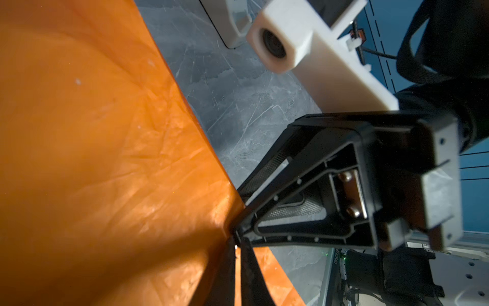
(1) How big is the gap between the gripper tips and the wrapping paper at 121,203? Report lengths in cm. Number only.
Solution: 6.3
